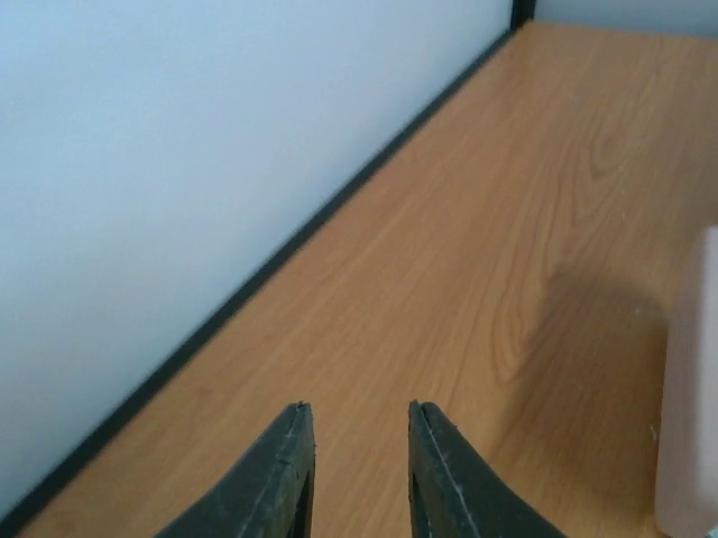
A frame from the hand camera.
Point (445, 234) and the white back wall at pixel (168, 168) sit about 22.8 centimetres from each other.
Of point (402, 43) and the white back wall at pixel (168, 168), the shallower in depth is the white back wall at pixel (168, 168).
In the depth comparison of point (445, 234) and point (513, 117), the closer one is point (445, 234).
